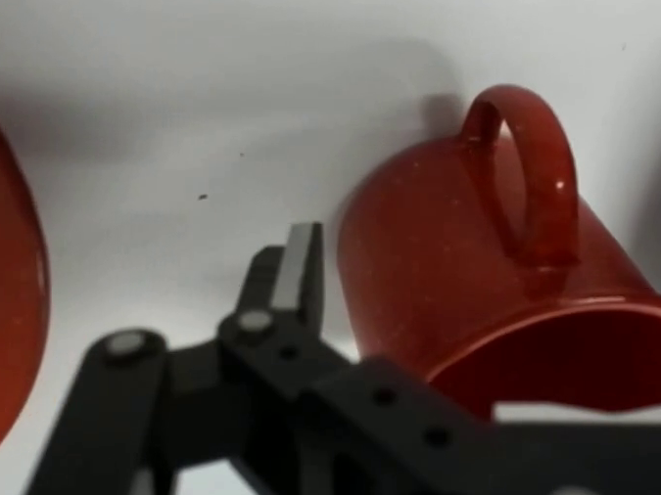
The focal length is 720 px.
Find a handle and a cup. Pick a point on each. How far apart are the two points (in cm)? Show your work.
Handle: at (504, 104), depth ≈ 17.0 cm
Cup: at (500, 294), depth ≈ 15.3 cm
Gap across the image ≈ 4.2 cm
Depth gap = 17.0 - 15.3 = 1.7 cm
Straight-line distance = sqrt(gap across the image^2 + depth gap^2) = sqrt(4.2^2 + 1.7^2) = 4.5 cm
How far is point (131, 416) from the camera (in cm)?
9.2
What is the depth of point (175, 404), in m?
0.105
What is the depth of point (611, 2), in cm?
20.5
